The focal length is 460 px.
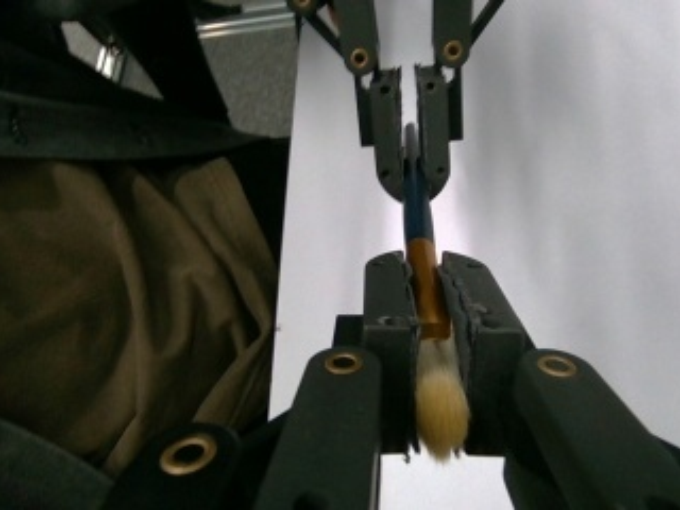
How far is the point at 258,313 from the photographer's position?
0.345 meters

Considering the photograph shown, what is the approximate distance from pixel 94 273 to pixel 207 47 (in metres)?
1.042

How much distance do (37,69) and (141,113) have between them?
7.9 centimetres

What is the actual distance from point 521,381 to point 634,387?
16.2cm

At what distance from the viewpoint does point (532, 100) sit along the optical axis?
246mm

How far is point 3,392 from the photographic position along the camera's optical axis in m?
0.271

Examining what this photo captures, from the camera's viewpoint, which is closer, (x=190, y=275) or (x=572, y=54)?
(x=572, y=54)

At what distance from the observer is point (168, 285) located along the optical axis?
33.4 centimetres

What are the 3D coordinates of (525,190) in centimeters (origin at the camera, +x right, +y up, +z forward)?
(9.6, 3.3, 23.1)

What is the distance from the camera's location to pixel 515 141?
0.241 m

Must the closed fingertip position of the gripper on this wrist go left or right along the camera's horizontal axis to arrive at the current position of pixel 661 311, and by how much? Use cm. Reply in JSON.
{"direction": "right", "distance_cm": 12.7}

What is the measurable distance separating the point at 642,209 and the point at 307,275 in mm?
171

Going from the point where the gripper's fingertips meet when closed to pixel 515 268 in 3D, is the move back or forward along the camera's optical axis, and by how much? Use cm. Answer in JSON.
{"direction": "forward", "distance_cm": 10.9}

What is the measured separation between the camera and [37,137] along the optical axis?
32.5cm

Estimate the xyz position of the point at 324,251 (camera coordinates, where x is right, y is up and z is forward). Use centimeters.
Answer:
(-0.8, 0.2, 25.1)

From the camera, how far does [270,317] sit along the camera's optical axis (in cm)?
34.3

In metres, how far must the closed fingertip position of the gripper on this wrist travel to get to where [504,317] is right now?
0.036

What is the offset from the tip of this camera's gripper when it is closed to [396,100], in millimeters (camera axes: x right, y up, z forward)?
(0, 54, 31)

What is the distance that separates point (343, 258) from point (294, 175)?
0.061 metres

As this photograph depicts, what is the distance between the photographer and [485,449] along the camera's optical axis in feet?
0.253

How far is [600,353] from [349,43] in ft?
0.550

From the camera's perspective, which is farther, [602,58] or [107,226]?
[107,226]

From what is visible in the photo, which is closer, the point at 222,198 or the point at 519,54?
the point at 519,54

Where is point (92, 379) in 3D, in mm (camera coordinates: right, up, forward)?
(-153, -77, 298)

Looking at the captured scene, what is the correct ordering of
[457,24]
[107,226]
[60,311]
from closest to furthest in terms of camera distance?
[457,24] < [60,311] < [107,226]

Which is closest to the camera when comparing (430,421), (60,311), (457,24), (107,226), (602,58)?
(430,421)

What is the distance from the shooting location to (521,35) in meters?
0.261
